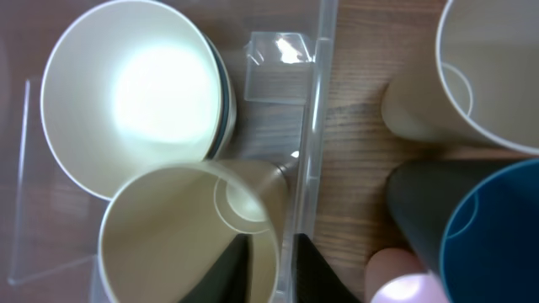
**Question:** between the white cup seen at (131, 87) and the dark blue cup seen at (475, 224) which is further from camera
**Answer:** white cup

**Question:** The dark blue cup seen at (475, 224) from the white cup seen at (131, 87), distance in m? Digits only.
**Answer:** 0.345

